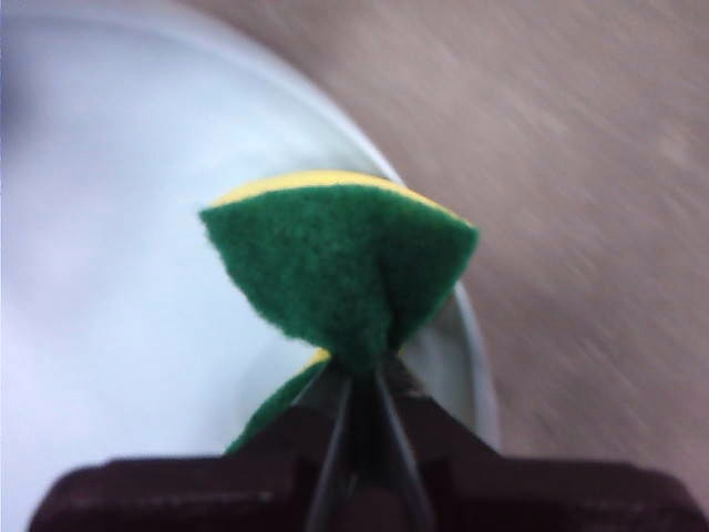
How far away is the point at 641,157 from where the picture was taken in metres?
0.30

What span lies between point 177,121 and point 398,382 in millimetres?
224

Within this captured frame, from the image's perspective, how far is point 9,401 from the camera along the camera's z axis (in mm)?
227

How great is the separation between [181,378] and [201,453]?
3.6 cm

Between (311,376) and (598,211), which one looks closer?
(311,376)

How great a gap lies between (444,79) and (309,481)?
283 mm

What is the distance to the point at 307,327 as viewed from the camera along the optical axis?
0.401 ft

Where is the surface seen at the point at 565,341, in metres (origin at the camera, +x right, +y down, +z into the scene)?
(0.106, 0.041, 0.264)

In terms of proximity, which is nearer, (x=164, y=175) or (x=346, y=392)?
(x=346, y=392)

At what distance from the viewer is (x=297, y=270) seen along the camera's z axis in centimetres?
12.0

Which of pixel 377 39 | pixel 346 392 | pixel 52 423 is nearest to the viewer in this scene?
pixel 346 392

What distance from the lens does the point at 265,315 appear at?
129 mm

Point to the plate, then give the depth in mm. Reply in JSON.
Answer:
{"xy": [123, 278], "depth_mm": 248}

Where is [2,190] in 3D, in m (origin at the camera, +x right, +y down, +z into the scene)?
(-0.179, -0.037, 0.249)

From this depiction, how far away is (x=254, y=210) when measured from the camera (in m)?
0.12

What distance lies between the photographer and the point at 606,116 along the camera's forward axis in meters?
0.31

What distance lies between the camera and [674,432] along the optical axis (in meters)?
0.26

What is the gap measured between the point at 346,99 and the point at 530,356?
178 mm
